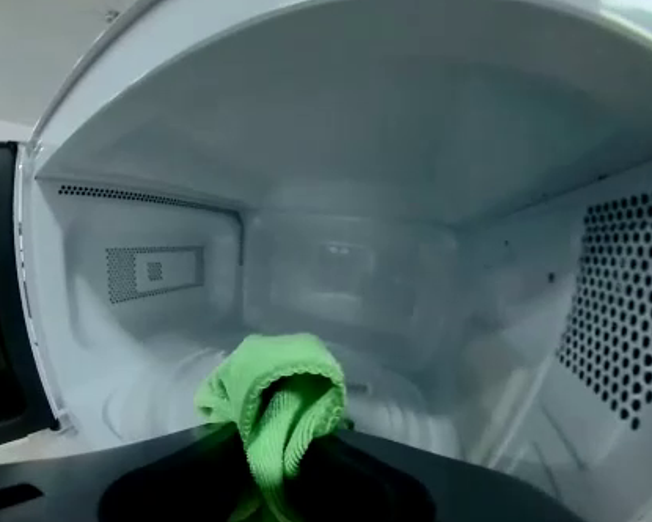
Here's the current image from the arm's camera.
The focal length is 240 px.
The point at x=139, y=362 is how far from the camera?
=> approximately 172 millimeters
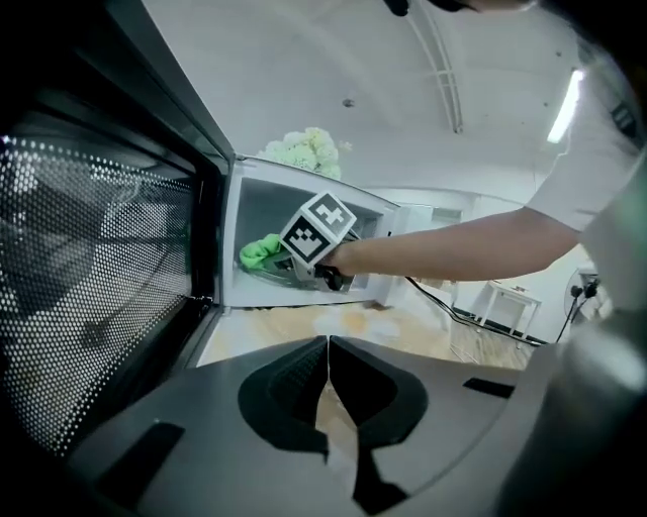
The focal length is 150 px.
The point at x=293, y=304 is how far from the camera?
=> approximately 262 millimeters
